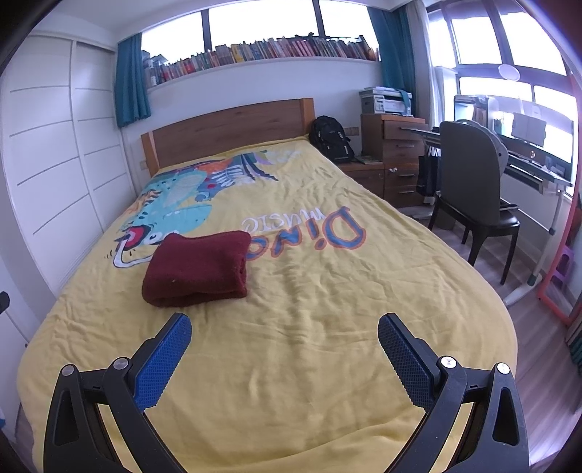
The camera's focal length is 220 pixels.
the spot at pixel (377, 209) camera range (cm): 76.0
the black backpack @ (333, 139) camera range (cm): 166.9
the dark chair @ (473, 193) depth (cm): 74.2
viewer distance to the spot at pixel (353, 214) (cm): 73.7
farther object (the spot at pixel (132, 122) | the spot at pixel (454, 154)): spot at pixel (132, 122)
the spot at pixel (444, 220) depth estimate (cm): 150.2
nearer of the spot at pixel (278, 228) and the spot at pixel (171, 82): spot at pixel (278, 228)
